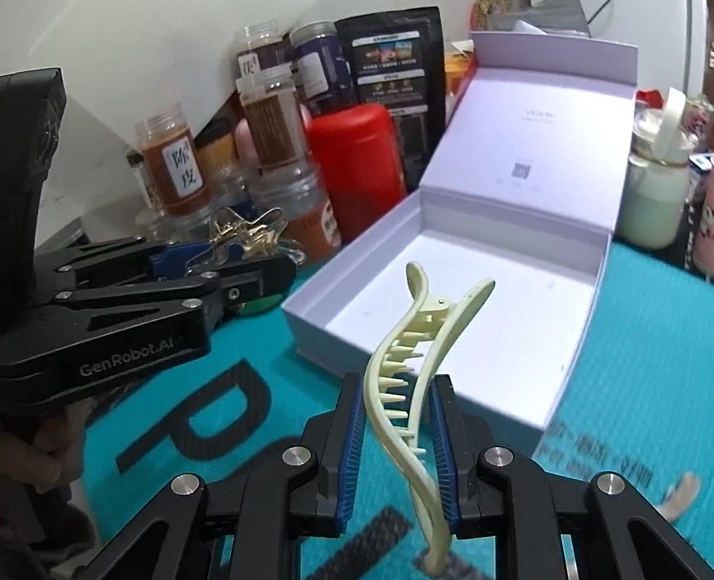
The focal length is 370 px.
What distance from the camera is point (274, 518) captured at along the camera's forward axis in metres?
0.06

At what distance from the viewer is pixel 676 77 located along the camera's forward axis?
55.3 cm

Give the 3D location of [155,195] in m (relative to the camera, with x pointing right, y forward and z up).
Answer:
(-0.254, 0.406, 0.115)

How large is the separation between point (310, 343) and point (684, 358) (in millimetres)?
332

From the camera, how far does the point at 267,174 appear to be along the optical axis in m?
0.37

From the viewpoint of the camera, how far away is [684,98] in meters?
0.23

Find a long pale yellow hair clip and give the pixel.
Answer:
(416, 392)

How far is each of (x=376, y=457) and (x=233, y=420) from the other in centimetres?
12.8

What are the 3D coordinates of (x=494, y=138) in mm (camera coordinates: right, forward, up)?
(155, 380, 175)

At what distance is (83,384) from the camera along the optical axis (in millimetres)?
87

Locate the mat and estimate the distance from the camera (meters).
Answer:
(678, 356), 0.231 meters

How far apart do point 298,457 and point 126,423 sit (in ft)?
1.09

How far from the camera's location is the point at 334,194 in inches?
16.21

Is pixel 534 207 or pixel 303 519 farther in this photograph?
pixel 534 207

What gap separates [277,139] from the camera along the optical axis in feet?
1.14

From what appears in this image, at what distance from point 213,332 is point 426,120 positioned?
1.202ft

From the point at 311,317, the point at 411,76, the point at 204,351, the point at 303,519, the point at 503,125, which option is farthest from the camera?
the point at 411,76

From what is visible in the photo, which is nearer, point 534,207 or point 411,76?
point 534,207

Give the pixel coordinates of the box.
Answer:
(580, 334)

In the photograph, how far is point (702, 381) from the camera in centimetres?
20.5
